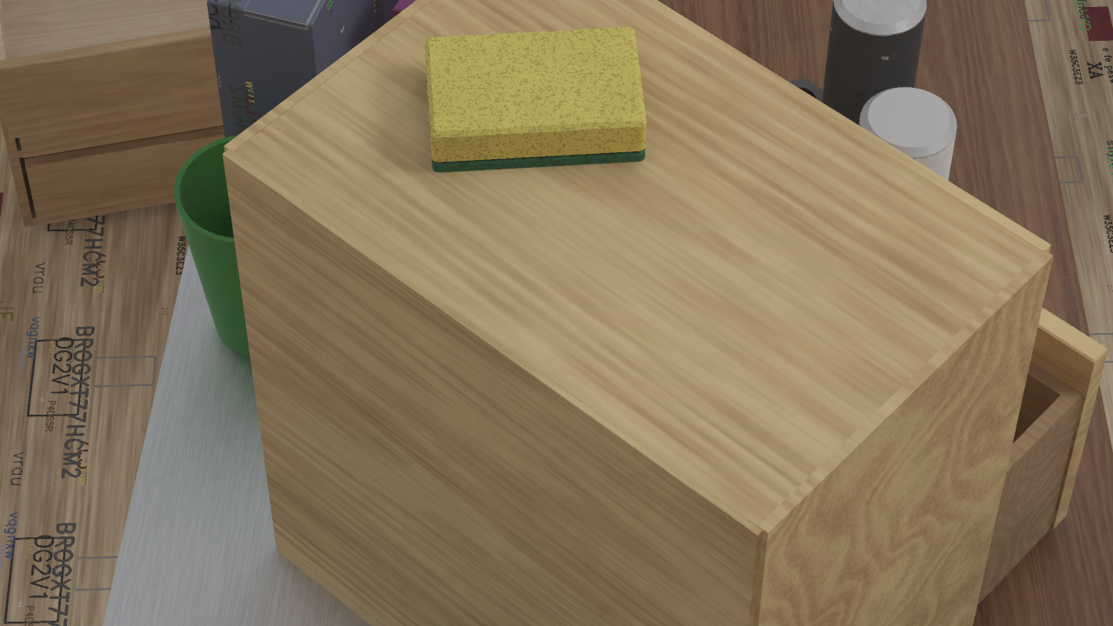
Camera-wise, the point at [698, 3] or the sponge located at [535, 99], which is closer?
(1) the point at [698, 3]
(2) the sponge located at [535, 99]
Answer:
(2) the sponge located at [535, 99]
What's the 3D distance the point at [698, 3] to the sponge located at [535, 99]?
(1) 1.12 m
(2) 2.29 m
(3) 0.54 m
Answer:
(3) 0.54 m
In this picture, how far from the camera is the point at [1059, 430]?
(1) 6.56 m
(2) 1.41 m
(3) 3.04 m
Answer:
(2) 1.41 m
